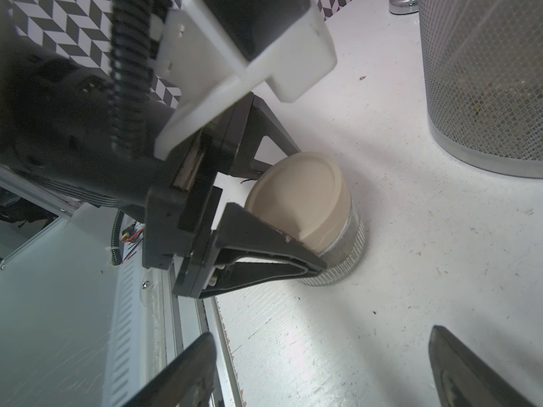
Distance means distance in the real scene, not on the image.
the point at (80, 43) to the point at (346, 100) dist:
21 in
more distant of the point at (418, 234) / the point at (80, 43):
the point at (80, 43)
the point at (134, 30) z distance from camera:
3 in
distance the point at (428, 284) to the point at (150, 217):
7 in
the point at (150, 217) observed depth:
4 in
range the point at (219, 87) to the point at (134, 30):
1 in
